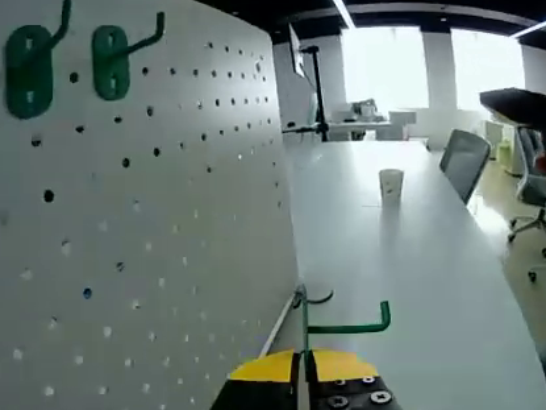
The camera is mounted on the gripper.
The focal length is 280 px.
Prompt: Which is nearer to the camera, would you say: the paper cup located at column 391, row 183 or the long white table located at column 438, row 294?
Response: Closer: the long white table

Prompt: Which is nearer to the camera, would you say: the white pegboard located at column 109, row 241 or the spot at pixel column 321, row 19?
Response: Closer: the white pegboard located at column 109, row 241

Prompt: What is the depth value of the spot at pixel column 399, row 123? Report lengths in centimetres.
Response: About 294.1 cm from the camera.

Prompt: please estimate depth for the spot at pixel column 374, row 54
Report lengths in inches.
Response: Roughly 177.8 in from the viewpoint.

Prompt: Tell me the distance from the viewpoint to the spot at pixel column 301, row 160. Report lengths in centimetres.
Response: I'd say 137.6 cm.

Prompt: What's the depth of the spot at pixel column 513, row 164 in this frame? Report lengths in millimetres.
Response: The depth is 2928 mm.

